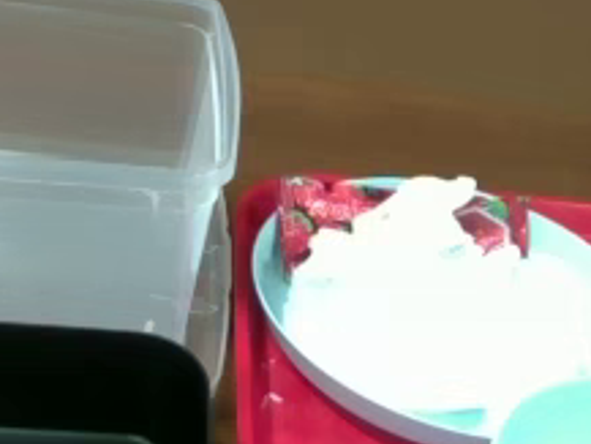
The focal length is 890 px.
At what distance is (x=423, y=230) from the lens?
42.0 cm

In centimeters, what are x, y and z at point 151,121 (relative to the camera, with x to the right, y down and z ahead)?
(-7.5, -5.3, 46.1)

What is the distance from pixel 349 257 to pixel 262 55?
25.0cm

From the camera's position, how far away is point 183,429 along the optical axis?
0.311 meters

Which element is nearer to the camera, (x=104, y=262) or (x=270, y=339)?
(x=104, y=262)

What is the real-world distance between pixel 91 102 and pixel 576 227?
275mm

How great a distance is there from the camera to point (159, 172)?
0.921 feet

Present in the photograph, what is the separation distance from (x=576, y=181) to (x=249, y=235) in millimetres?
245

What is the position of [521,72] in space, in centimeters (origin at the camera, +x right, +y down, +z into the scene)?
(16.5, -10.9, 63.8)

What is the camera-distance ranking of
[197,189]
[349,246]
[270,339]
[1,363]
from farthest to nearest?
[349,246] → [270,339] → [1,363] → [197,189]

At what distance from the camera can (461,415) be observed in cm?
36.0

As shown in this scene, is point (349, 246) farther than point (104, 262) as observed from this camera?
Yes

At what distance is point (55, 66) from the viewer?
1.425 feet

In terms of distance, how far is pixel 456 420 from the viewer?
35.6cm

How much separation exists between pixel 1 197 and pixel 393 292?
18.6 centimetres

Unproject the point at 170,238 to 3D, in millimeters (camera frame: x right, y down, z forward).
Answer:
(-42, 5, 297)

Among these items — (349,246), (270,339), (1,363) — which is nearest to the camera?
(1,363)

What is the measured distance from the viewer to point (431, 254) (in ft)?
1.357

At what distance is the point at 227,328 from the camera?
375mm

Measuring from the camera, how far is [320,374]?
34.3cm

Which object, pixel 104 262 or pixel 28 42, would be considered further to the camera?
pixel 28 42

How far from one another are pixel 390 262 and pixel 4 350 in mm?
175

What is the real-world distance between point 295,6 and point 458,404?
1.067 feet
